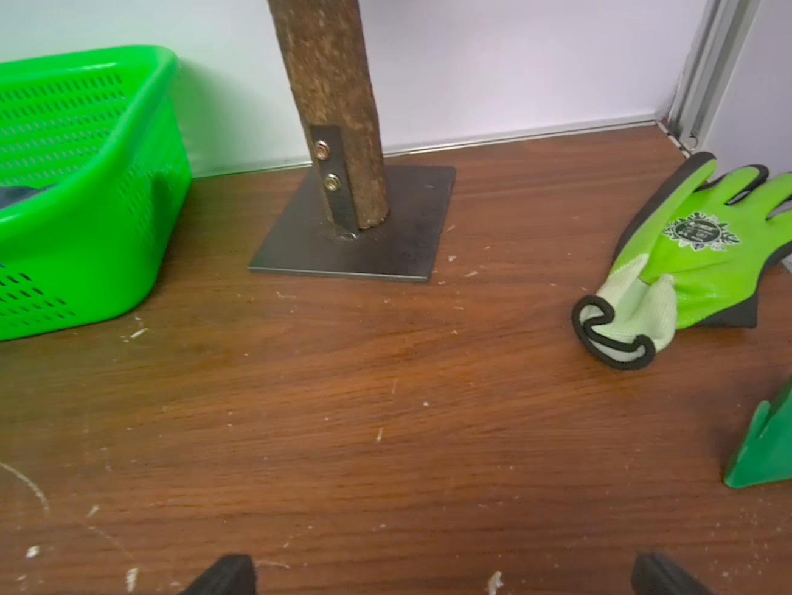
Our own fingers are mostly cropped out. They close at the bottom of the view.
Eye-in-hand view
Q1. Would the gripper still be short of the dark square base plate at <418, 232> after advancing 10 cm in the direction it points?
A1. yes

